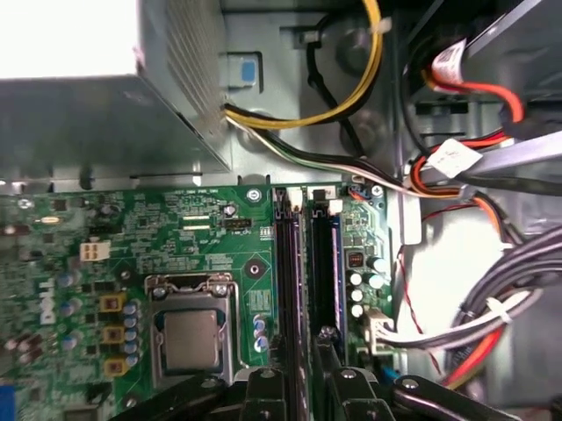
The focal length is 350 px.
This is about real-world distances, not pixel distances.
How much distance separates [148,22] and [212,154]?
0.083 metres

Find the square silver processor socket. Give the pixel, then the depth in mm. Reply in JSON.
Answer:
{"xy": [189, 338], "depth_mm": 197}

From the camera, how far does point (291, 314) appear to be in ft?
0.658

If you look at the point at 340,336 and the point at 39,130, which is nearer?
the point at 39,130

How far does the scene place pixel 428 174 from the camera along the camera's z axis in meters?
0.180

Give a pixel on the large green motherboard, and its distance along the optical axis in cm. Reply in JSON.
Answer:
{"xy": [201, 237], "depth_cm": 20.4}

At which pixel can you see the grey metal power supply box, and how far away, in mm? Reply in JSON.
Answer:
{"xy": [96, 115], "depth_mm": 86}

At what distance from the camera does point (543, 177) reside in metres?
0.146

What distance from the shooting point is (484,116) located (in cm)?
21.4

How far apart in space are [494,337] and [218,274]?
0.143m

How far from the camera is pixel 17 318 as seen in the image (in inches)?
7.89

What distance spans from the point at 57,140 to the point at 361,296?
0.526 feet

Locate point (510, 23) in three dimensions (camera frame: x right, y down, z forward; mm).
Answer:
(83, -69, 124)

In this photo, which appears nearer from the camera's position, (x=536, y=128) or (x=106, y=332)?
(x=536, y=128)

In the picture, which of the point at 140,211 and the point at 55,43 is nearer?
the point at 55,43

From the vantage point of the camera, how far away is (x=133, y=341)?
19.9 centimetres

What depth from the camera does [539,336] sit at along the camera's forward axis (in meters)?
0.227

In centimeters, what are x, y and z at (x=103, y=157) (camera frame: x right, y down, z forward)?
(-7.4, -2.4, 14.4)

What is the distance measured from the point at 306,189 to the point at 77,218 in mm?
134

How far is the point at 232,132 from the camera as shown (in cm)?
21.5
